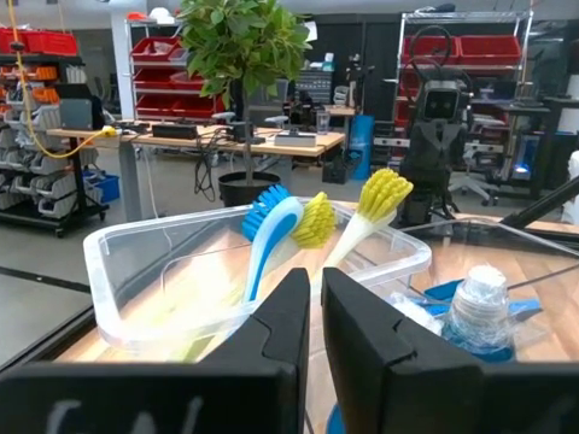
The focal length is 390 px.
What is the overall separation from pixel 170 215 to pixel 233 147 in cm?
131.9

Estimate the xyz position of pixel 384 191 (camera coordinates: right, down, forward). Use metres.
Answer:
(0.081, -0.022, 0.337)

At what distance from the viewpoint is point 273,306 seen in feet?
0.260

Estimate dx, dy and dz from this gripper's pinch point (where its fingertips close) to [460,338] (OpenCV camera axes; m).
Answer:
(0.098, 0.055, 0.133)

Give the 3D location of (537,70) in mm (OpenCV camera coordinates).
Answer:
(2428, -1436, 3853)

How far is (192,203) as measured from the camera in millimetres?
3461

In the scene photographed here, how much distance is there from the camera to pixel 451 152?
520mm

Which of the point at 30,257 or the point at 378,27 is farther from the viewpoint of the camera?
the point at 378,27

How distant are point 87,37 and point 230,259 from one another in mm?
6053

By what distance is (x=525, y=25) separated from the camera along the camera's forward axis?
4.020 m

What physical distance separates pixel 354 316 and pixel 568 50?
15.389 feet

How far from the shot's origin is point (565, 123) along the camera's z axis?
11.987ft

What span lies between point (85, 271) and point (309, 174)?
2.398 meters

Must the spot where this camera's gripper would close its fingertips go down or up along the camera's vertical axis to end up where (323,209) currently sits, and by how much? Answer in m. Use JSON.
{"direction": "up", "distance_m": 0.028}

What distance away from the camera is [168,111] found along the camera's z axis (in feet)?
16.656

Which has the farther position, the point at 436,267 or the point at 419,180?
the point at 419,180

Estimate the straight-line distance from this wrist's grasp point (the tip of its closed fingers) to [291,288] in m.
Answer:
0.022

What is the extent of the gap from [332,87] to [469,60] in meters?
1.528

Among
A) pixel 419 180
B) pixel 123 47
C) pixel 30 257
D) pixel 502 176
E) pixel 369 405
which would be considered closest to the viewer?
pixel 369 405

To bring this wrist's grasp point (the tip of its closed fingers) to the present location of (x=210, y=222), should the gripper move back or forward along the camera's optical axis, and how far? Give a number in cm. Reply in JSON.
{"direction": "forward", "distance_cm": 28.4}

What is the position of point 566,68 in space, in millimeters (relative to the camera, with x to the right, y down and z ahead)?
(2668, -1436, 3793)

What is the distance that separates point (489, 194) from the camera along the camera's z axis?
3.802 metres

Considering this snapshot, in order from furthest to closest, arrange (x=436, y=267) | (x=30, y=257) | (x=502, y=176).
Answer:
(x=502, y=176), (x=30, y=257), (x=436, y=267)

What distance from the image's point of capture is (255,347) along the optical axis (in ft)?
0.207

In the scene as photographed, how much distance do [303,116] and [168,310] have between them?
2.363 metres

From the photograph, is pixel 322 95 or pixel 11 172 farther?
pixel 322 95

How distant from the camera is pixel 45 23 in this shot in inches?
195.80
